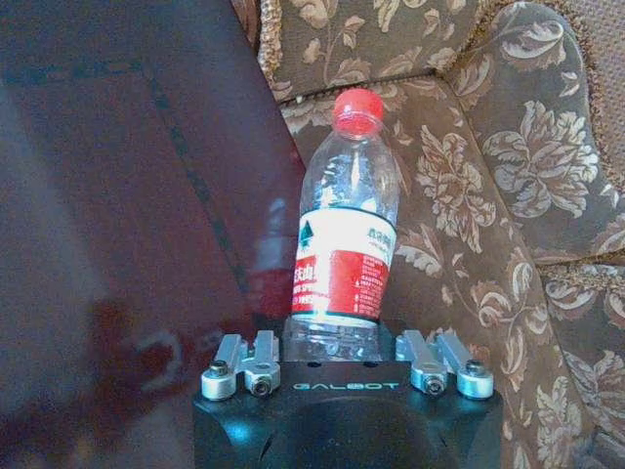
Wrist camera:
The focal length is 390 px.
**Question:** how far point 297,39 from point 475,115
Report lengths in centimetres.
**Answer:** My estimate is 58.7 cm.

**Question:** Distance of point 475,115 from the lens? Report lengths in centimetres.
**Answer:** 99.8 cm from the camera.

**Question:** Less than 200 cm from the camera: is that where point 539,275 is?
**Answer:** yes

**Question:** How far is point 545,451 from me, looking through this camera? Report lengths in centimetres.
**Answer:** It's roughly 90.9 cm from the lens.

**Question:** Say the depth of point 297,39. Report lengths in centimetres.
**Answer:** I'd say 61.9 cm.

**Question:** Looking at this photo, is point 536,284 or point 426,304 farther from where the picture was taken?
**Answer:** Looks like point 536,284.

